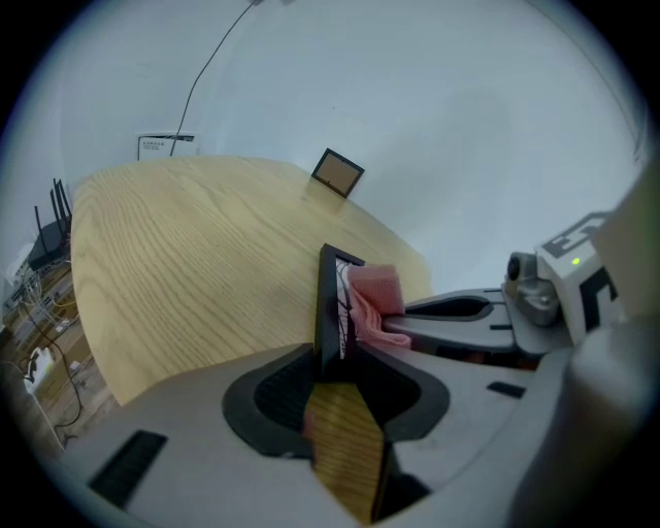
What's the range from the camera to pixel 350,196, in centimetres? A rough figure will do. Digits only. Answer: 51
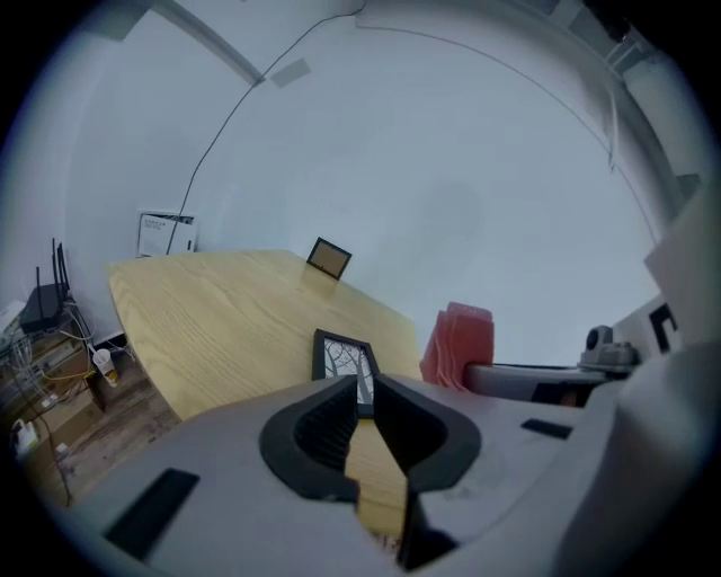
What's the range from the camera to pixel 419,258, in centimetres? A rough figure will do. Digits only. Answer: 59
